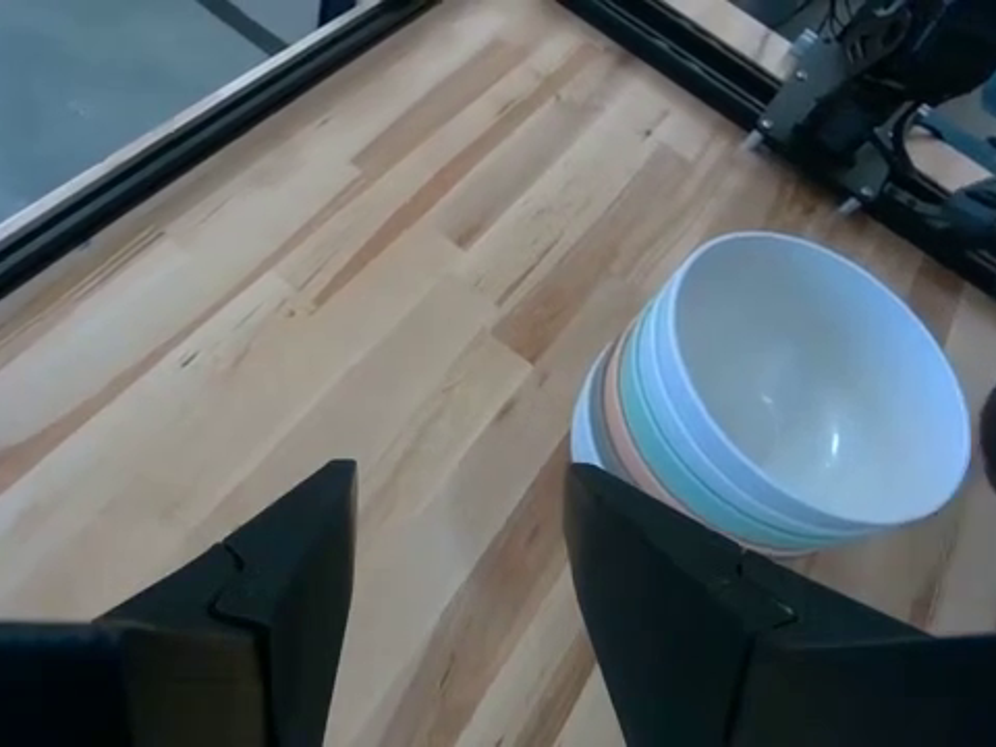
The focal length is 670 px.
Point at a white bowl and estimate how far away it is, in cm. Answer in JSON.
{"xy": [806, 370], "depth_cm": 35.4}
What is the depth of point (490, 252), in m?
0.508
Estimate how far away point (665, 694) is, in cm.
7.5
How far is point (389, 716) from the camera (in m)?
0.349
